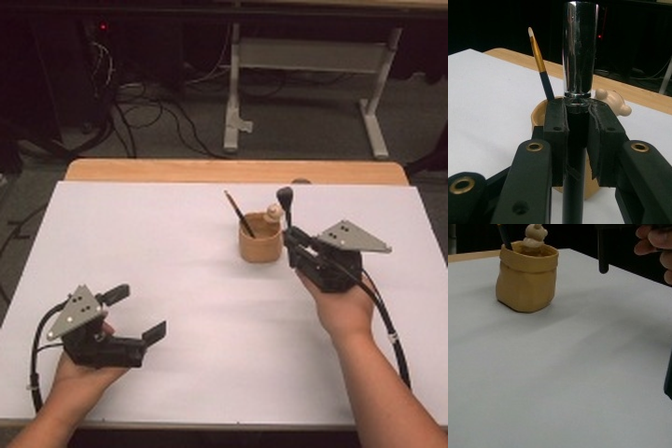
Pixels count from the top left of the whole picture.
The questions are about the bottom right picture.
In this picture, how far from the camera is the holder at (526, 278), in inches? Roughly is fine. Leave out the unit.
12

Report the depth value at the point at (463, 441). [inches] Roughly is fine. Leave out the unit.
6

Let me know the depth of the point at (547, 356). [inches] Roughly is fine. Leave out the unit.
10

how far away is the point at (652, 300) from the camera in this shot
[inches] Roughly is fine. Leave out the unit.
19

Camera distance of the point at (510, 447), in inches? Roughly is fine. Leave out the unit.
6

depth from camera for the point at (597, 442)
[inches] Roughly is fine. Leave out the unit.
7

